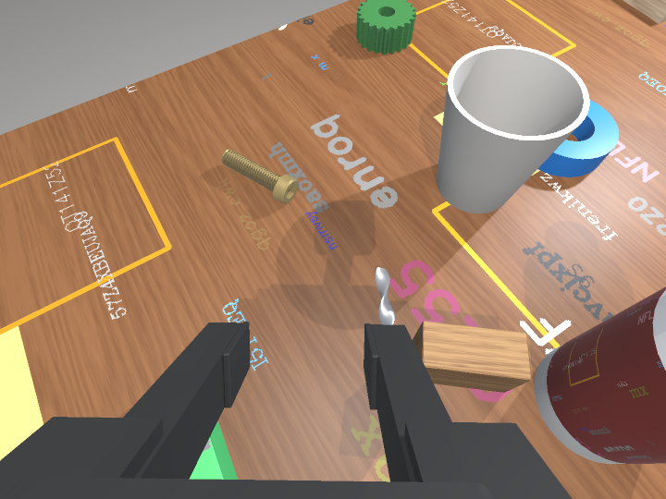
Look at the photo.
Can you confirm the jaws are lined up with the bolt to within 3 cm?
No
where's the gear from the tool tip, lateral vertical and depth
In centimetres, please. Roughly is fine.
5 cm to the right, 19 cm up and 21 cm forward
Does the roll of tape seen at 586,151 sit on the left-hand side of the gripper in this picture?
No
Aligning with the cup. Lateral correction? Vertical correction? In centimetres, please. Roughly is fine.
12 cm to the right and 11 cm up
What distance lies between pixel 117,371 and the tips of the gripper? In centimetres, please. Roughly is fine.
Around 13 cm
